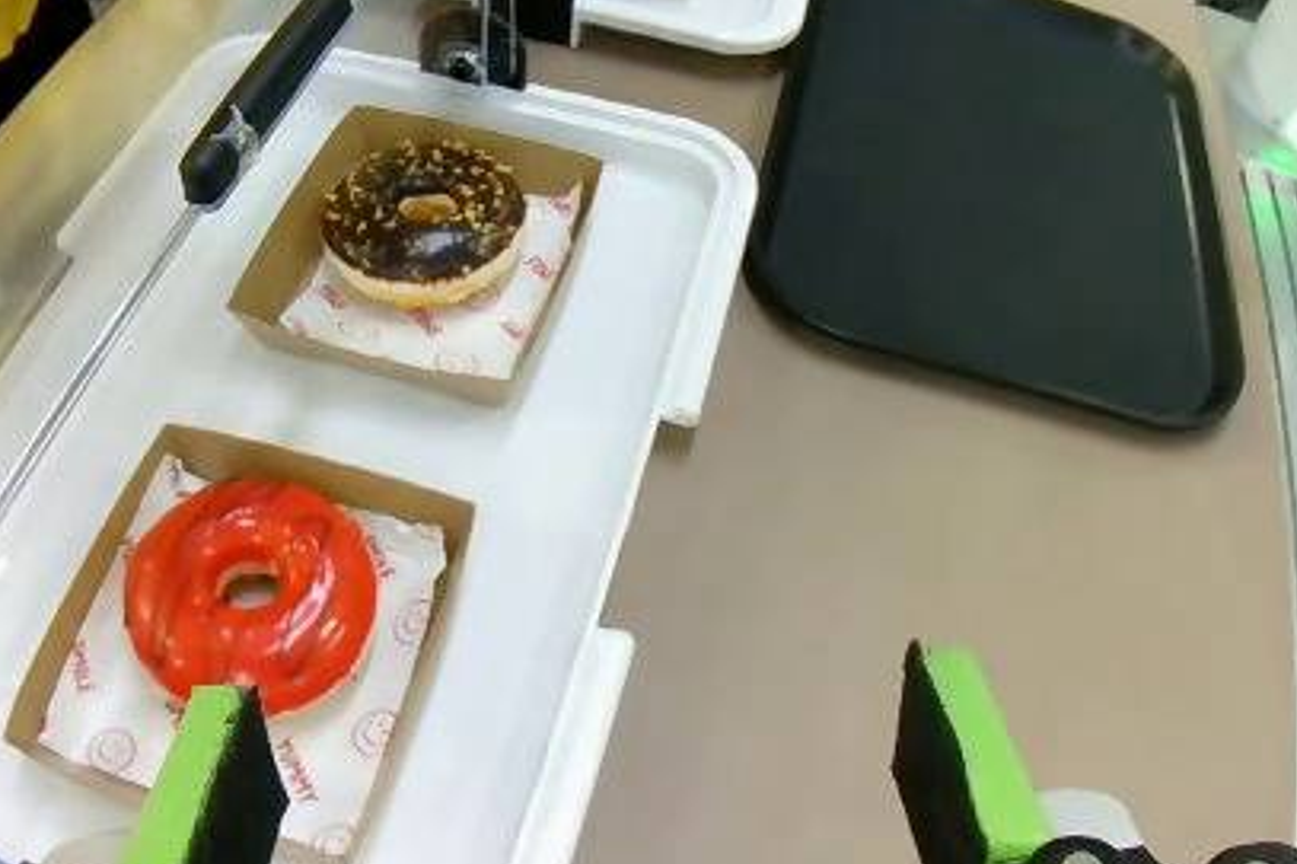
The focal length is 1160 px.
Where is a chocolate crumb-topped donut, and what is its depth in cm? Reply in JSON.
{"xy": [422, 224], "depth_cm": 51.8}
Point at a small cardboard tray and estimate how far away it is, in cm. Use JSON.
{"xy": [549, 170], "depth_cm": 55.9}
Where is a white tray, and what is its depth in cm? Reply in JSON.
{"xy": [740, 1], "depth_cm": 67.4}
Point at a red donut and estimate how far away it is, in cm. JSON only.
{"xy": [294, 645], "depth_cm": 38.5}
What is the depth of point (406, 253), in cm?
50.7
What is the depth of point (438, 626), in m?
0.409
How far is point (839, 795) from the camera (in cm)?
38.7
